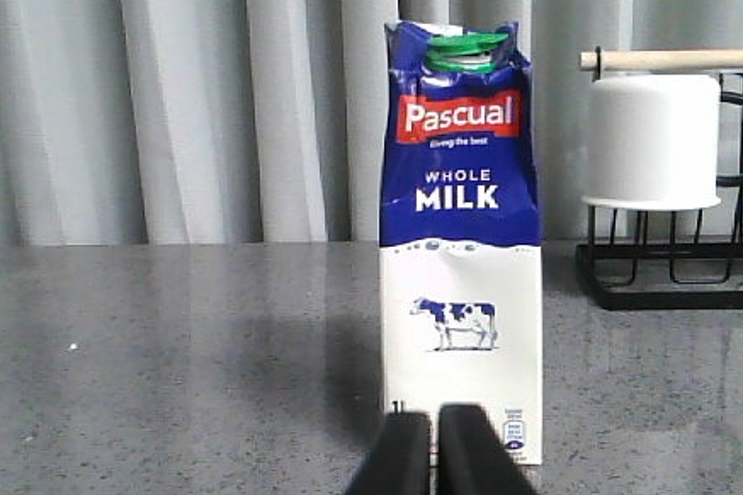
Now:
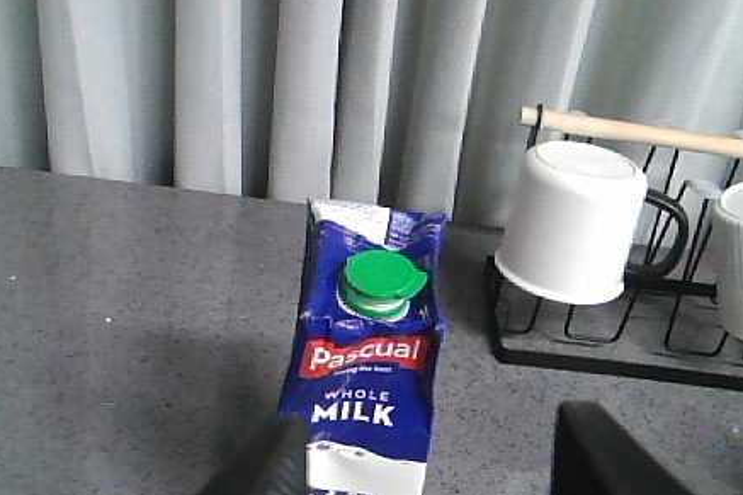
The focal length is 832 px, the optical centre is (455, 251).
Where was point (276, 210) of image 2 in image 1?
[361, 246]
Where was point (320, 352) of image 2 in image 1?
[414, 109]
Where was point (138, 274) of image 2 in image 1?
[236, 290]
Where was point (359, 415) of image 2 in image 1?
[463, 202]
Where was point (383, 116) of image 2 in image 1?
hidden
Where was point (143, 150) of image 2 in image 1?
[234, 219]
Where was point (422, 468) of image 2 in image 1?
[537, 254]
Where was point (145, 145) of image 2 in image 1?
[234, 208]
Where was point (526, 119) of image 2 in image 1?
[586, 63]
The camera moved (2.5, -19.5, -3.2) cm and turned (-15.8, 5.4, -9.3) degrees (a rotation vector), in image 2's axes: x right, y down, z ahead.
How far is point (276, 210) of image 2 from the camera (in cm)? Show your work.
Match in image 1: (361, 246)
Lens distortion: small
With the camera's turn undone = (361, 246) rotated by (15.8, -5.4, 9.3) degrees = (296, -14)
Disparity in y = -14 - 210 = -224 px
Pixels from centre = -14 - 251 = -265 px
Depth = (focal length * move down - pixels from centre * move ahead) / disparity = (832 * (-19.5) - (-265) * (-3.2)) / (-224) = (-16224 - 848) / (-224) = -17072 / (-224) = 76.2 cm
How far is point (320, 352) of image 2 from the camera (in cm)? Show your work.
Match in image 1: (414, 109)
Lens distortion: small
With the camera's turn undone = (414, 109) rotated by (15.8, -5.4, 9.3) degrees = (373, -159)
Disparity in y = -159 - 352 = -511 px
Pixels from centre = -159 - 251 = -410 px
Depth = (focal length * move down - pixels from centre * move ahead) / disparity = (832 * (-19.5) - (-410) * (-3.2)) / (-511) = (-16224 - 1312) / (-511) = -17536 / (-511) = 34.3 cm
